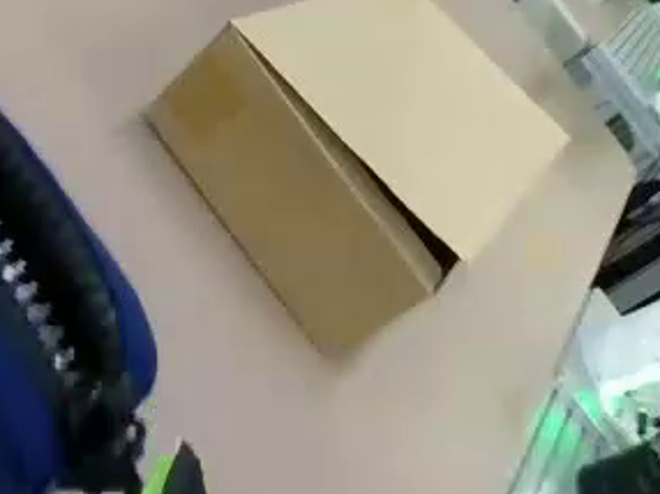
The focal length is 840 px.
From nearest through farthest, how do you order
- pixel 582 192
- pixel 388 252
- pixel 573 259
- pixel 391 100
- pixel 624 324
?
pixel 388 252 < pixel 391 100 < pixel 573 259 < pixel 582 192 < pixel 624 324

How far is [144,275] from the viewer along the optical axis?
0.426m

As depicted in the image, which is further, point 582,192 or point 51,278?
point 582,192

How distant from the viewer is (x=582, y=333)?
0.985 m

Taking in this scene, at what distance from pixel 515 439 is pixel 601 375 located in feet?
1.403

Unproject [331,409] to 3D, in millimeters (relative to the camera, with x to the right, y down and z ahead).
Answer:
(0, 92, 469)

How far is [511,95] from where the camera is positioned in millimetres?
598

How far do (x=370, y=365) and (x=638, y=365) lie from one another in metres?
0.541

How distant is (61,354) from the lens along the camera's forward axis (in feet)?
0.868

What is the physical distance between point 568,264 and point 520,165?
0.846 feet

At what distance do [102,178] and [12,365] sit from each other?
0.200 meters

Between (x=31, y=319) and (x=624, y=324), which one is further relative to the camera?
(x=624, y=324)

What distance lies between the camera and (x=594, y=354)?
96.7 cm

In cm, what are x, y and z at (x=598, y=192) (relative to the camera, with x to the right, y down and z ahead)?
(30.3, -6.0, 90.8)

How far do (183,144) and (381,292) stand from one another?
14.2 cm

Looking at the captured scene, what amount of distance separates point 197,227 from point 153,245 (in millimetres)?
37

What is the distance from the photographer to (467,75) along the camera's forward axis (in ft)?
1.905

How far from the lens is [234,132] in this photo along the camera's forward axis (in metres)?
0.455

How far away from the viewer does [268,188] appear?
18.06 inches

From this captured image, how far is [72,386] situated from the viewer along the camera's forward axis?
0.869 feet

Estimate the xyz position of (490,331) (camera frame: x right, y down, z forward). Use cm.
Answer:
(12.0, 6.4, 61.7)

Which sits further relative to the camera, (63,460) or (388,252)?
(388,252)

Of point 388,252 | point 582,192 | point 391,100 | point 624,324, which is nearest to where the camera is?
point 388,252
